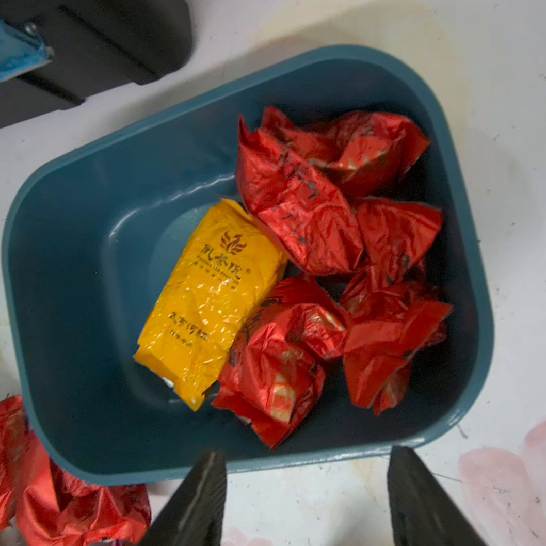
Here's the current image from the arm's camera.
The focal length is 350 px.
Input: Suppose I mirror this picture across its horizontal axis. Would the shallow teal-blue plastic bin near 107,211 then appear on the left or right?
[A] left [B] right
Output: A
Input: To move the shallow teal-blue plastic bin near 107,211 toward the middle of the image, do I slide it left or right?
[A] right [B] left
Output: A
